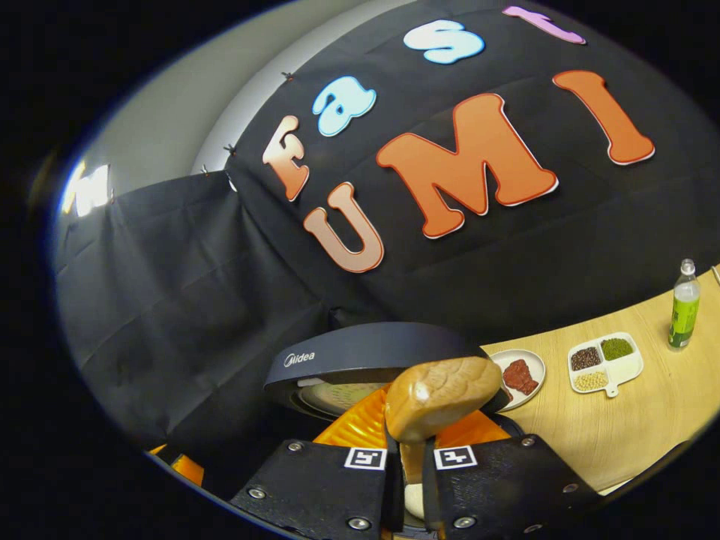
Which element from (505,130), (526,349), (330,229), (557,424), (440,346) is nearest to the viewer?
(440,346)

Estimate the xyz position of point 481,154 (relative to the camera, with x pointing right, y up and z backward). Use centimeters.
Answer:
(26.9, 31.5, -45.3)

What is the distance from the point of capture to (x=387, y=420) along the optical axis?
0.085 meters

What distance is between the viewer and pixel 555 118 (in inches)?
11.62

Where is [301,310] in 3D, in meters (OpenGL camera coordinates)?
(-0.249, -0.187, -0.979)

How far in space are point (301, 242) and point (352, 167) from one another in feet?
1.378

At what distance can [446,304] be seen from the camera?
68.8 centimetres

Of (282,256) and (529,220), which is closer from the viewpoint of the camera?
(529,220)

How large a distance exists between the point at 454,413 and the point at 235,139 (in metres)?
1.519

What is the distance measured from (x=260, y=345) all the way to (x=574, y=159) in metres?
1.240

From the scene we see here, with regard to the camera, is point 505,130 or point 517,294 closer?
point 505,130

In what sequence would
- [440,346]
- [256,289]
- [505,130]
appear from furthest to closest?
[256,289] > [505,130] > [440,346]

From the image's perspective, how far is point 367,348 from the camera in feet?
0.413

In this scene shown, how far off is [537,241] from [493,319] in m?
0.300

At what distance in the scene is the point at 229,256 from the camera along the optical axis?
0.908 meters

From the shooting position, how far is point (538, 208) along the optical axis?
425mm

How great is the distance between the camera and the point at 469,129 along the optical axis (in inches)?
17.23

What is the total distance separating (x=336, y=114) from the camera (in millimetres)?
626

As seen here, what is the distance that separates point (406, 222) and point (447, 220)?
0.396 ft

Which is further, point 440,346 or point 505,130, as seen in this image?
point 505,130

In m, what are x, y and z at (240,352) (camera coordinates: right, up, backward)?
(-0.513, -0.375, -0.855)

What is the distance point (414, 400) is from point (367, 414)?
3.7cm

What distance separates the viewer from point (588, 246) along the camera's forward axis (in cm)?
37.2
